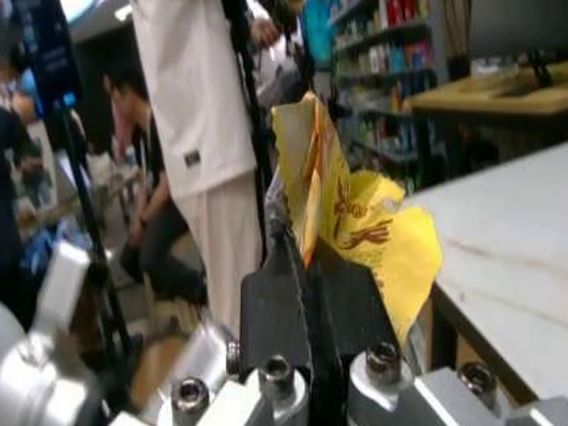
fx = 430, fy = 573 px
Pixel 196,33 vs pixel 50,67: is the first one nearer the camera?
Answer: Yep.
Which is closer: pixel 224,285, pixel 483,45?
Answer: Pixel 224,285.
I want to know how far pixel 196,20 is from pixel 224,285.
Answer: Around 0.59 m.
